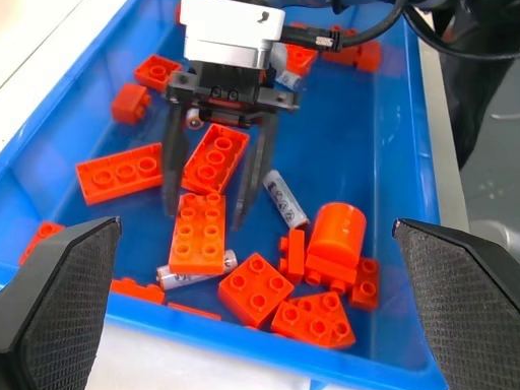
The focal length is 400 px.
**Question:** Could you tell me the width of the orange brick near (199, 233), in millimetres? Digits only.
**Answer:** 29

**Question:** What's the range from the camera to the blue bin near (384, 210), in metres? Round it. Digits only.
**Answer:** 0.25

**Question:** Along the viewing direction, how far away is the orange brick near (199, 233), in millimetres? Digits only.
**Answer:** 229

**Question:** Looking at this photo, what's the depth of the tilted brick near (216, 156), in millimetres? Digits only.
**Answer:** 276

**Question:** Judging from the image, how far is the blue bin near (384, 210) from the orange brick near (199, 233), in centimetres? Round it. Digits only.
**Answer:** 12

